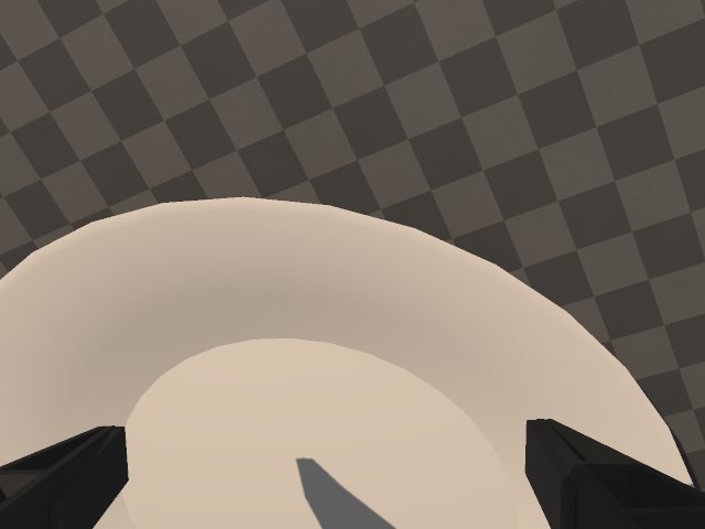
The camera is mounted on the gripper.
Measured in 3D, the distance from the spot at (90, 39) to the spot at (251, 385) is 9.7 centimeters.
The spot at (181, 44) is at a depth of 16.3 centimeters.
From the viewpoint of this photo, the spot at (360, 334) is 17.9 centimeters away.
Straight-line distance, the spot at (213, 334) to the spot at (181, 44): 7.4 centimeters.
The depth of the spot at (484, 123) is 15.6 centimeters.
